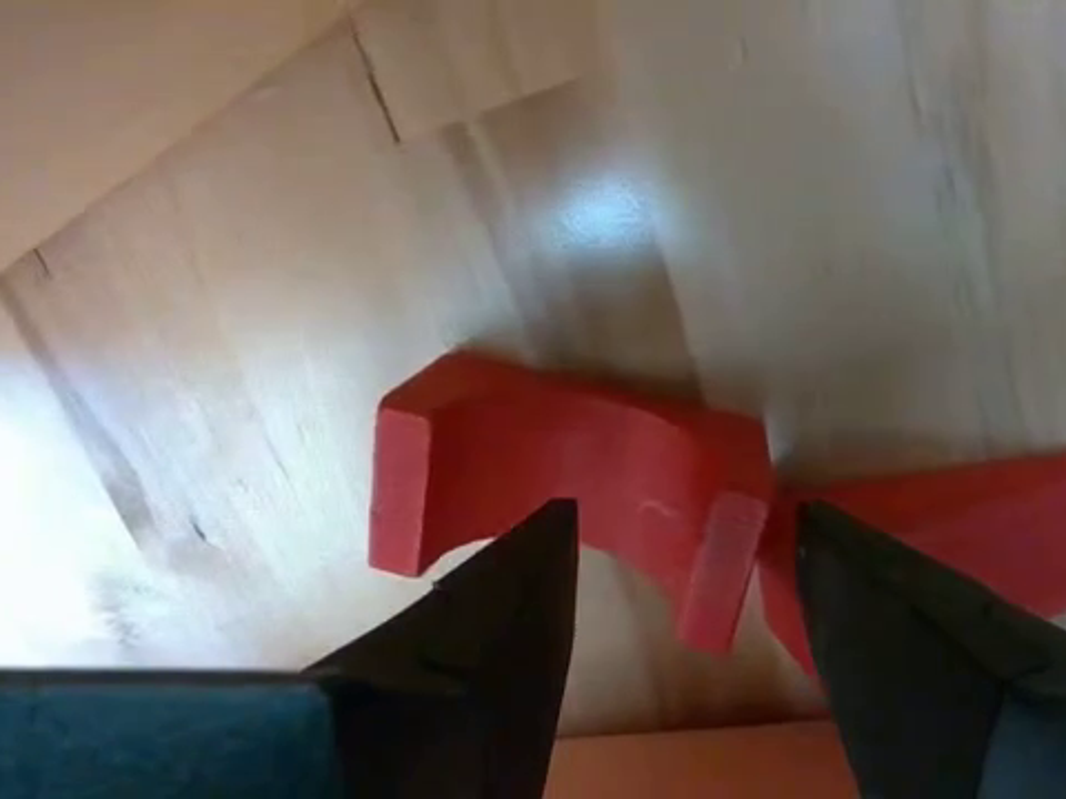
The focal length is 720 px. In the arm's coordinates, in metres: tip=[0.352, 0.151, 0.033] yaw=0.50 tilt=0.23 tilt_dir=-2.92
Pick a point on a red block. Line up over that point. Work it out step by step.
Red block: pixel (507, 436)
Spot straight below the gripper: (689, 532)
Offset right in the picture ≈ -0.030 m
Offset up in the picture ≈ 0.013 m
Picture right, in the arm's axes = (cos(yaw), sin(yaw)) = (cos(0.50), sin(0.50)) = (0.878, 0.479)
Picture up, in the arm's axes = (-sin(yaw), cos(yaw)) = (-0.479, 0.878)
Move = offset right × picture right + offset up × picture up = -0.030 × (0.878, 0.479) + 0.013 × (-0.479, 0.878) = (-0.033, -0.003) m
Goal = tip + move = (0.352, 0.151) + (-0.033, -0.003) = (0.319, 0.148) m
Length of the move = √((-0.033)² + (-0.003)²) = 0.033 m
Lined up before moving (within 0.02 m)? 0.033 ≥ 0.02, so no
